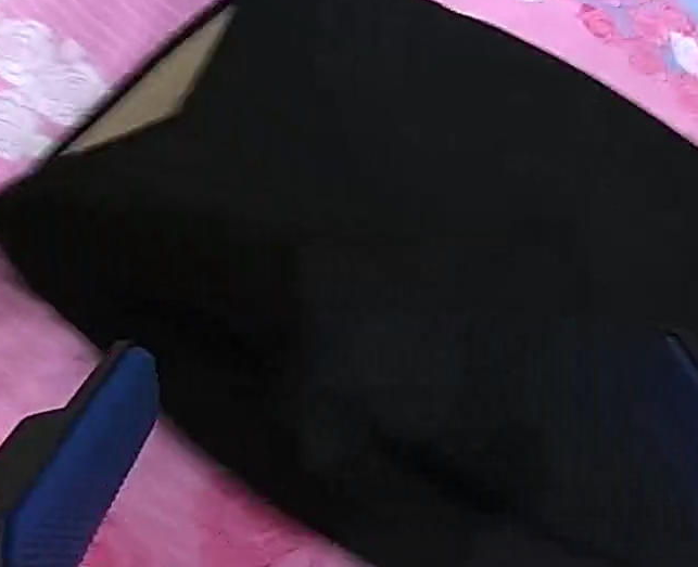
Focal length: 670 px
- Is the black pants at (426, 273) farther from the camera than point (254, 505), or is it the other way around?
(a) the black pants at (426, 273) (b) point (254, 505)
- a
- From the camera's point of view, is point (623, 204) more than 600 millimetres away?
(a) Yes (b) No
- b
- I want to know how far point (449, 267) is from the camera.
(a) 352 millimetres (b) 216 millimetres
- b
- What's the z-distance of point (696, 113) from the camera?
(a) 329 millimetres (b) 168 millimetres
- a
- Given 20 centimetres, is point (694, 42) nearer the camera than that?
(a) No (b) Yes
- a
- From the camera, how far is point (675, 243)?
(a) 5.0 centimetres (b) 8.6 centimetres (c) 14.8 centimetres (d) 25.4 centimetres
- d
